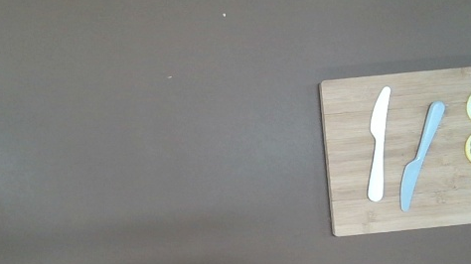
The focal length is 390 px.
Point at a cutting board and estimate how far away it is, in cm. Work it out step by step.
Location: (457, 193)
Opposite edges: (426, 71), (441, 226)
Size in the image = √((441 - 426)² + (226 - 71)²) = 156 px
True size ≈ 23.5 cm
Distance = focal length · true size / size in the image = 390 · 23.5 / 156 = 58.8 cm
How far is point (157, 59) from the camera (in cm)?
58.8
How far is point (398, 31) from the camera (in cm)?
58.5
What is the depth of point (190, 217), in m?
0.594
